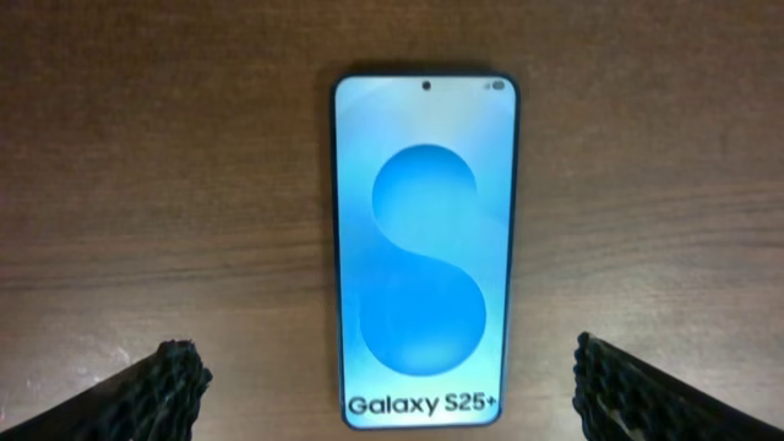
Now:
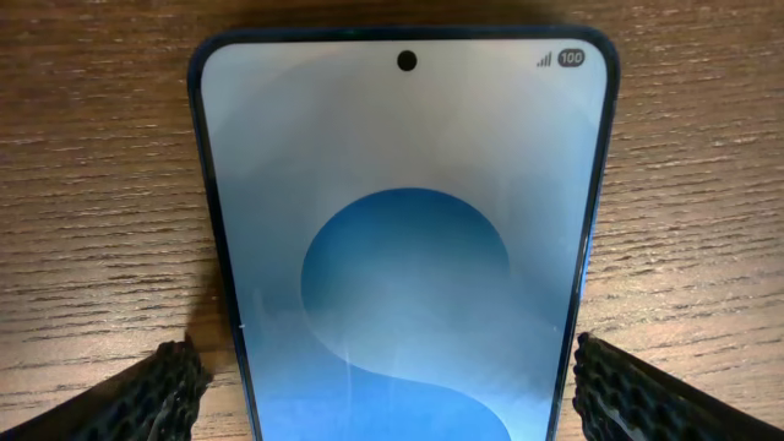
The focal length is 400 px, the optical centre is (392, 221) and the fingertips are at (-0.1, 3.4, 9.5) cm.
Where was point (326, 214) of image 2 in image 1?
[387, 157]
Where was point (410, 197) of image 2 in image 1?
[427, 149]
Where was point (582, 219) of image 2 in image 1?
[511, 162]
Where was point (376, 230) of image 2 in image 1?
[410, 166]
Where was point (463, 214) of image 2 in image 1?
[451, 158]
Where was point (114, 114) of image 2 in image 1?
[287, 110]
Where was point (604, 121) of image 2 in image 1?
[516, 115]
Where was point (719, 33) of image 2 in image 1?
[570, 79]
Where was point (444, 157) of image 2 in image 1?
[442, 130]
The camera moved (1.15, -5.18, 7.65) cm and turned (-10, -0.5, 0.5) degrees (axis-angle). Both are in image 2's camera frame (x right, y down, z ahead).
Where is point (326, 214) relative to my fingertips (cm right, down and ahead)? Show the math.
Match in image 1: (387, 157)
Lens distortion: small
Without the rotation = (387, 157) rotated by (10, 0.5, -0.5) degrees = (389, 83)
Shift in y = 83 - 214 = -131 px
Pixels from centre = 83 - 221 = -138 px
Depth = (focal length * move down - pixels from centre * move ahead) / shift = (400 * (-5.18) - (-138) * 7.65) / (-131) = (-2072 - (-1055.7)) / (-131) = -1016.3 / (-131) = 7.8 cm
Right of the camera = (x - centre x) * depth / focal length = (326 - 392) * 7.8 / 400 = -1.3 cm
Down from the camera = (y - centre y) * depth / focal length = (214 - 221) * 7.8 / 400 = -0.1 cm
From the fingertips = (right, down, depth) - fingertips = (-1.3, -0.1, 7.8) - (-0.1, 3.4, 9.5) = (-1.2, -3.5, -1.7) cm
Between the fingers? no
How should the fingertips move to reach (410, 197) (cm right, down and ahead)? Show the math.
Match in image 1: (427, 149)
Lens distortion: small
Without the rotation = (427, 149) rotated by (10, 0.5, -0.5) degrees = (431, 73)
Shift in y = 73 - 197 = -124 px
Pixels from centre = 73 - 221 = -148 px
Depth = (focal length * move down - pixels from centre * move ahead) / shift = (400 * (-5.18) - (-148) * 7.65) / (-124) = (-2072 - (-1132.2)) / (-124) = -939.8 / (-124) = 7.6 cm
Right of the camera = (x - centre x) * depth / focal length = (410 - 392) * 7.6 / 400 = 0.3 cm
Down from the camera = (y - centre y) * depth / focal length = (197 - 221) * 7.6 / 400 = -0.5 cm
From the fingertips = (right, down, depth) - fingertips = (0.3, -0.5, 7.6) - (-0.1, 3.4, 9.5) = (0.4, -3.9, -1.9) cm
Between the fingers? no
